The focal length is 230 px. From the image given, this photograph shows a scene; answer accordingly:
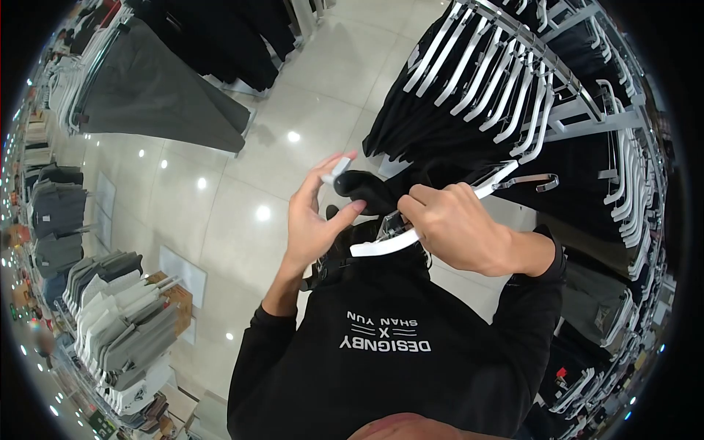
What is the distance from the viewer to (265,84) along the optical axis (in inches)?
46.50

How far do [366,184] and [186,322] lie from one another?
2268 mm

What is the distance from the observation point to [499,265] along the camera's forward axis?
0.185 m

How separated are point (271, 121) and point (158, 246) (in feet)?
5.227

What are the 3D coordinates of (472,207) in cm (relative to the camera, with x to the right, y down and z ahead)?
(12.5, -1.6, 18.6)

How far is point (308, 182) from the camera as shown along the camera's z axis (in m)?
0.274

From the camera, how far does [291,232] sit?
284 mm

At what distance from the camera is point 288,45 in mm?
1101

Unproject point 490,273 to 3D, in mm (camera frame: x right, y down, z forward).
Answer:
(156, 50, 189)

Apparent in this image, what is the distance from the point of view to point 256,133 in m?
1.473

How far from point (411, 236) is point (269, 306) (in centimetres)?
27.8

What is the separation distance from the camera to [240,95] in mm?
1462

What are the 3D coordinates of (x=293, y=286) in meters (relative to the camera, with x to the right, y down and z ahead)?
(-0.072, 0.097, 0.339)

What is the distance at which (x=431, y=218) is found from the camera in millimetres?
180

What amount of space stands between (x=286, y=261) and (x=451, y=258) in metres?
0.211

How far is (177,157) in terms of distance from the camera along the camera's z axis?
150.8 cm

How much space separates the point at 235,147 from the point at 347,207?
1173mm
